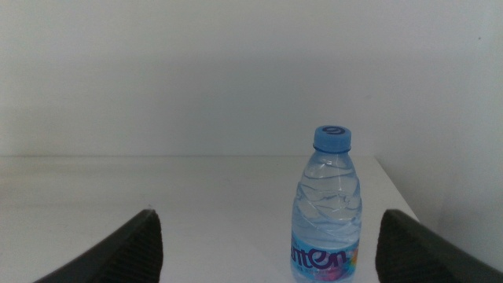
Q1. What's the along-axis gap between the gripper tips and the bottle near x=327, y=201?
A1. 0.170 meters

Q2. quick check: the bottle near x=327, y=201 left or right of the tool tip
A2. right

